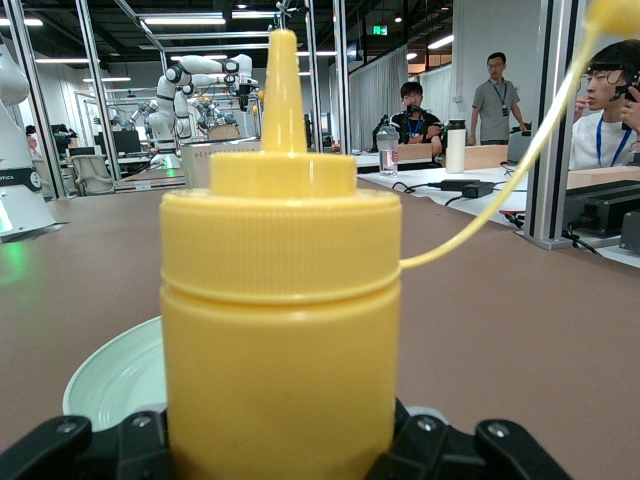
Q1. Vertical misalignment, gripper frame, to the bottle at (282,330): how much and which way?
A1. According to the wrist camera, the bottle sits relative to the claw's center line at 5.0 cm up.

